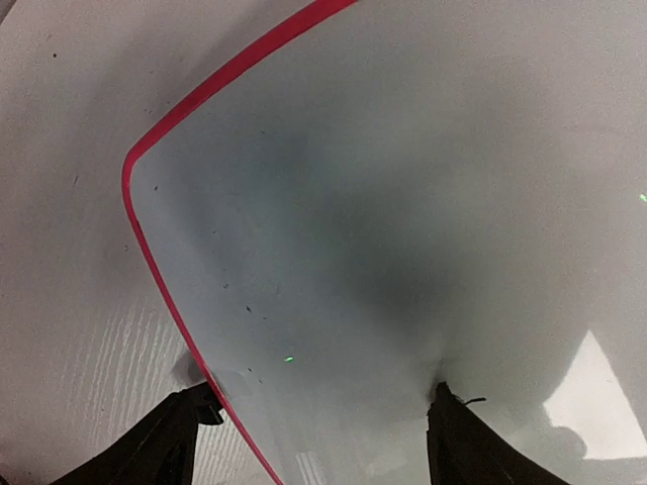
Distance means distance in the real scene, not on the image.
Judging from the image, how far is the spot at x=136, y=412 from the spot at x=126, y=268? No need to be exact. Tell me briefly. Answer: Best guess: 0.09 meters.
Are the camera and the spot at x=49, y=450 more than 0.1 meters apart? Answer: yes
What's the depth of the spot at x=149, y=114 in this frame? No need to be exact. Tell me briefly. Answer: The depth is 0.17 meters.
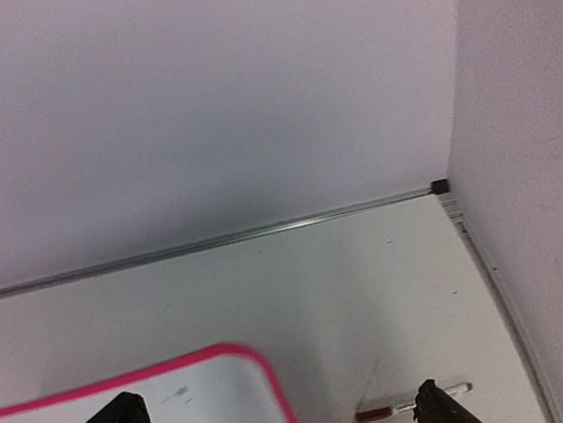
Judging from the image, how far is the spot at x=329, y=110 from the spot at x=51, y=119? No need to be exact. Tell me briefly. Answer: Best guess: 0.41 meters.
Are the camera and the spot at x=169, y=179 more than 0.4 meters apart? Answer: yes
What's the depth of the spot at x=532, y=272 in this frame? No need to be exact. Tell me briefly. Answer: The depth is 0.38 meters.
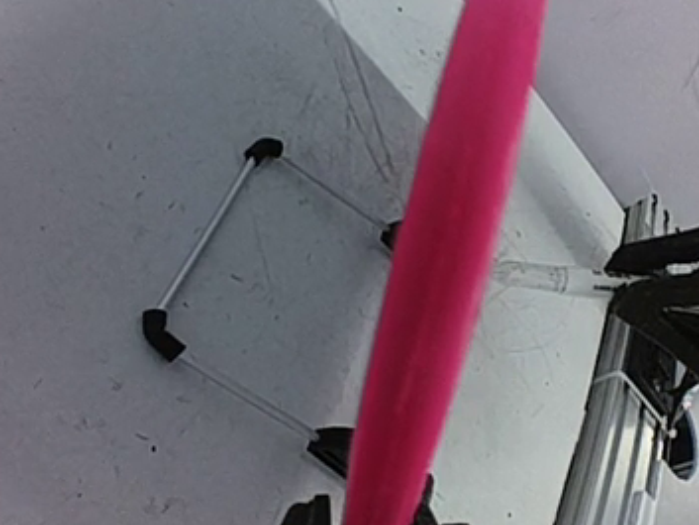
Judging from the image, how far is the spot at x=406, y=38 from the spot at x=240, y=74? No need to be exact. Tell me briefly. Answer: Best guess: 0.21 meters.
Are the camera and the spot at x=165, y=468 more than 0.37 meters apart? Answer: no
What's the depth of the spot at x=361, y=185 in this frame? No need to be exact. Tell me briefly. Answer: The depth is 0.45 meters.
